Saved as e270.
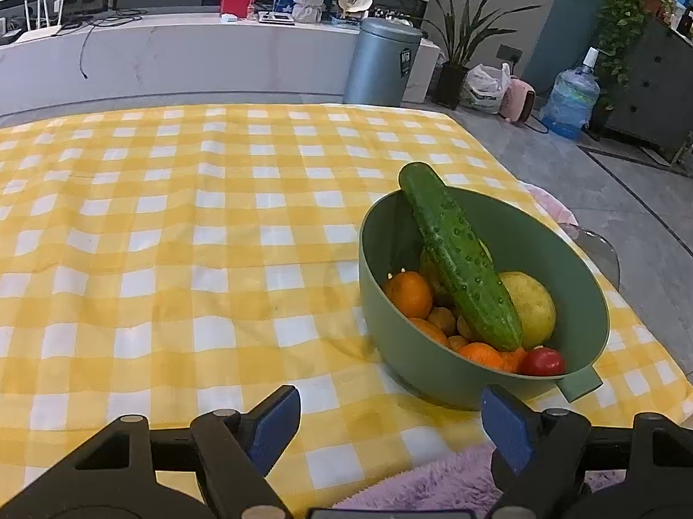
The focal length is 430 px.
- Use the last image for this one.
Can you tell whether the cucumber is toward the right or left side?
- Right.
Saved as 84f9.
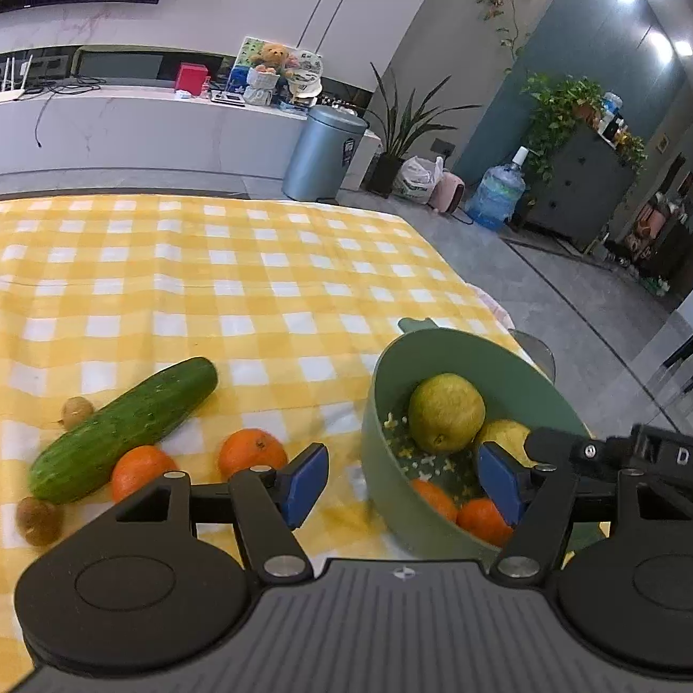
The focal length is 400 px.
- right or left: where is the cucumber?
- Left.
